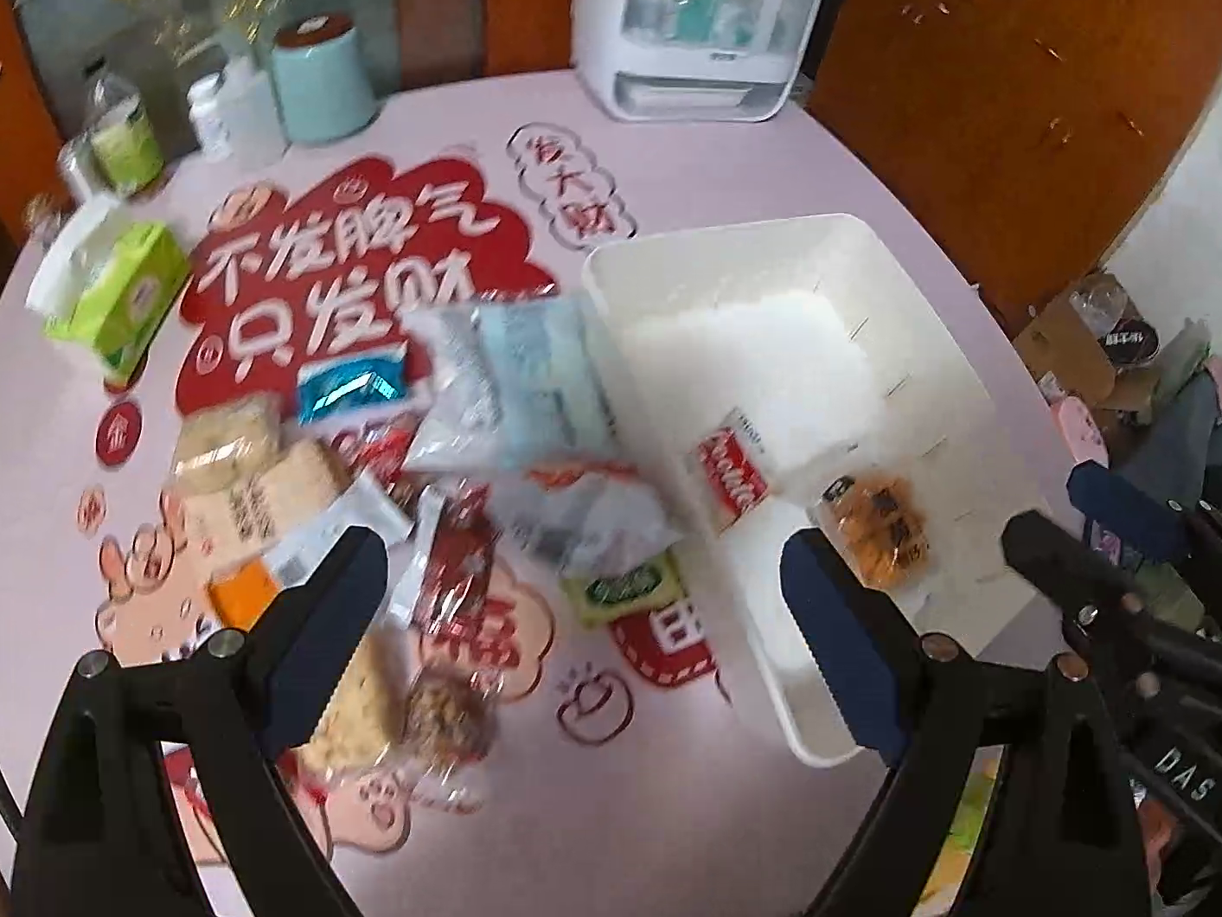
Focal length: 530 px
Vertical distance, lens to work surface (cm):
31.3
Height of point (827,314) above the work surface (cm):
0.0
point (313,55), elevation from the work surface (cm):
11.5
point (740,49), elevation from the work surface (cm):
11.3
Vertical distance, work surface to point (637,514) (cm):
7.4
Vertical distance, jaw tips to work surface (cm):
18.4
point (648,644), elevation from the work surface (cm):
0.0
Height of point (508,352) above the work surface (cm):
2.9
